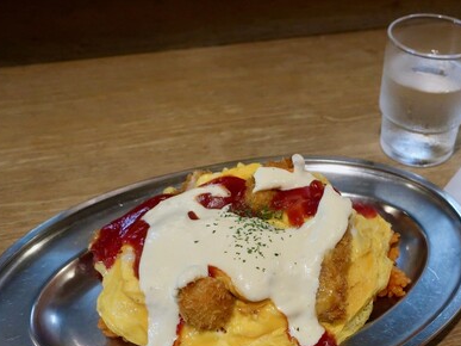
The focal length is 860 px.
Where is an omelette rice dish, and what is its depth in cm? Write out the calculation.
Location: (244, 272)
Opposite edges: (101, 291), (397, 251)
Apparent span = √((397 - 101)² + (291 - 251)²) = 299 px
Actual span ≈ 16.5 cm
Depth = focal length · actual span / apparent span = 860 · 16.5 / 299 = 47.5 cm
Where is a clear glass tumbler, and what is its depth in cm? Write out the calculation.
Location: (427, 86)
Opposite edges: (411, 165), (441, 14)
Apparent span = √((441 - 411)² + (165 - 14)²) = 154 px
Actual span ≈ 10.9 cm
Depth = focal length · actual span / apparent span = 860 · 10.9 / 154 = 60.9 cm
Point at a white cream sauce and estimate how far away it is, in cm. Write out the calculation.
Location: (237, 258)
Opposite edges: (139, 284), (347, 227)
Apparent span = √((347 - 139)² + (284 - 227)²) = 216 px
Actual span ≈ 11.8 cm
Depth = focal length · actual span / apparent span = 860 · 11.8 / 216 = 47.0 cm
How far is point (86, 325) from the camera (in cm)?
50.2
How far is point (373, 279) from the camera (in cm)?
51.0
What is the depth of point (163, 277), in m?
0.469
